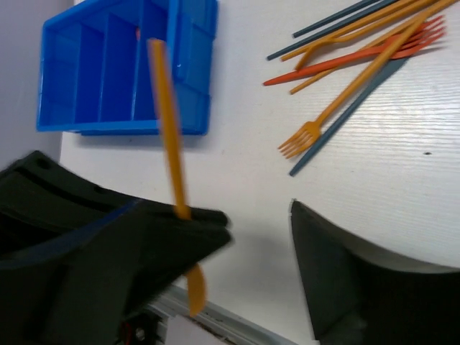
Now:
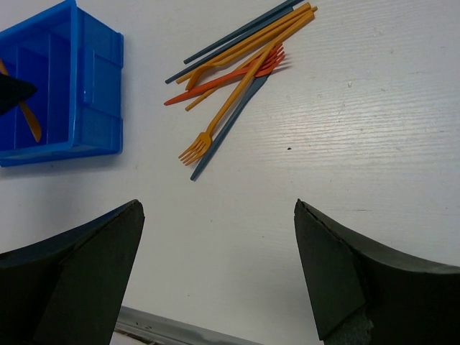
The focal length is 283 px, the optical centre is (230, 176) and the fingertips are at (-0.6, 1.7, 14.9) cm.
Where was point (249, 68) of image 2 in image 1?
[385, 47]
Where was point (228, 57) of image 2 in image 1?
[356, 32]
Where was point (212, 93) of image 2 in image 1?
[326, 76]
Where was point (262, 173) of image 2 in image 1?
[384, 179]
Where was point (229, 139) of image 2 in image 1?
[343, 133]
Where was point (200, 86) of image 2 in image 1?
[311, 66]
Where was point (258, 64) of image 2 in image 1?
[399, 42]
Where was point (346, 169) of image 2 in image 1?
out of view
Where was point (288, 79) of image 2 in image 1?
[439, 63]
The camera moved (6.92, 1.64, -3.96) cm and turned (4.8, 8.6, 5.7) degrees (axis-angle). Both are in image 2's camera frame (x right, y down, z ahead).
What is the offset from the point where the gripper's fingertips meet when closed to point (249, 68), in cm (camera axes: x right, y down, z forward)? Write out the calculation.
Match in image 1: (385, 47)
Lens distortion: small
Corrected for the turn = (385, 47) rotated by (-4.8, -8.6, -5.7) degrees = (319, 70)
Parallax in x = 319 − 249 = 70 px
Pixels from centre = 319 − 230 = 89 px
Depth = (focal length × move right − pixels from centre × move ahead) ÷ parallax = (283 × 6.92 − 89 × (-3.96)) ÷ 70 = (1958.36 − (-352.44)) ÷ 70 = 2310.8 ÷ 70 = 33.0 cm
Right of the camera = (x − centre x) × depth ÷ focal length = (249 − 230) × 33.0 ÷ 283 = 2.2 cm
Down from the camera = (y − centre y) × depth ÷ focal length = (68 − 176) × 33.0 ÷ 283 = -12.6 cm
From the fingertips = (right, down, depth) − fingertips = (2.2, -12.6, 33.0) − (-0.6, 1.7, 14.9) = (2.8, -14.3, 18.1) cm
Between the fingers? no
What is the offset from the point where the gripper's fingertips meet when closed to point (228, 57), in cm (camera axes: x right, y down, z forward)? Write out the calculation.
Match in image 1: (356, 32)
Lens distortion: small
Corrected for the turn = (356, 32) rotated by (-4.8, -8.6, -5.7) degrees = (292, 58)
Parallax in x = 292 − 228 = 64 px
Pixels from centre = 292 − 230 = 62 px
Depth = (focal length × move right − pixels from centre × move ahead) ÷ parallax = (283 × 6.92 − 62 × (-3.96)) ÷ 64 = (1958.36 − (-245.52)) ÷ 64 = 2203.88 ÷ 64 = 34.4 cm
Right of the camera = (x − centre x) × depth ÷ focal length = (228 − 230) × 34.4 ÷ 283 = -0.2 cm
Down from the camera = (y − centre y) × depth ÷ focal length = (57 − 176) × 34.4 ÷ 283 = -14.5 cm
From the fingertips = (right, down, depth) − fingertips = (-0.2, -14.5, 34.4) − (-0.6, 1.7, 14.9) = (0.4, -16.2, 19.5) cm
Between the fingers? no
